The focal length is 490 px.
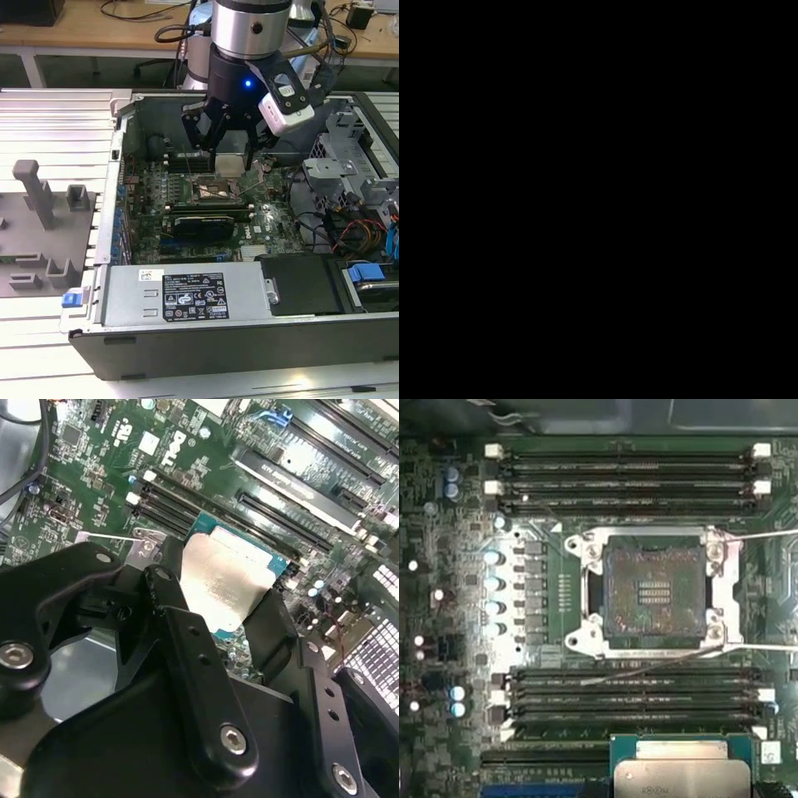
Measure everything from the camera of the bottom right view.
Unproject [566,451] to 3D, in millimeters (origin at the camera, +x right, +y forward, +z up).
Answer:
(-18, 286, 84)

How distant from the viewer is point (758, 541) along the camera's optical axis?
0.279 meters

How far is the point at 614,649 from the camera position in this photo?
0.284 meters

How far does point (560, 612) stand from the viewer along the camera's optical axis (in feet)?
0.947

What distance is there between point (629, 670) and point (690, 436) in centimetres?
14.0

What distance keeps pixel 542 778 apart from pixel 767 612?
0.538 ft

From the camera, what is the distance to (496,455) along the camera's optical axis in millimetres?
275

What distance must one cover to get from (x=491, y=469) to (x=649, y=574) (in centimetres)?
10.4

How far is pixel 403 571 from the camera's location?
297mm

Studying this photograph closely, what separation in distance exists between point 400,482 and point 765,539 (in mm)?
215

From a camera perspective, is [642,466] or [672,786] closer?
[672,786]

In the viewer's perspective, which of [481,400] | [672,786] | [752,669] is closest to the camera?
[672,786]

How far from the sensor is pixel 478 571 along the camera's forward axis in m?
0.294

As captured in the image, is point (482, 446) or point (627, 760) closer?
point (627, 760)

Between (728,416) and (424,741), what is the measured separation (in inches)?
9.93

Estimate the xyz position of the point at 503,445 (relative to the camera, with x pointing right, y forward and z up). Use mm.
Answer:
(-54, 292, 88)

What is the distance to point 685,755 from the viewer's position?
0.482ft

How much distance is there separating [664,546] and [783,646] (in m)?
0.091

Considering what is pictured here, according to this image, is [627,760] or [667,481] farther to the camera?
[667,481]

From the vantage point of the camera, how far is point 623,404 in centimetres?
24.9

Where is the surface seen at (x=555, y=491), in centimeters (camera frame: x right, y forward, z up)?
(-2.4, 28.7, 6.2)

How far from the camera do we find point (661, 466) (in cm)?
28.3

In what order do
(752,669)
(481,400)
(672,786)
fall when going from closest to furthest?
(672,786) < (481,400) < (752,669)
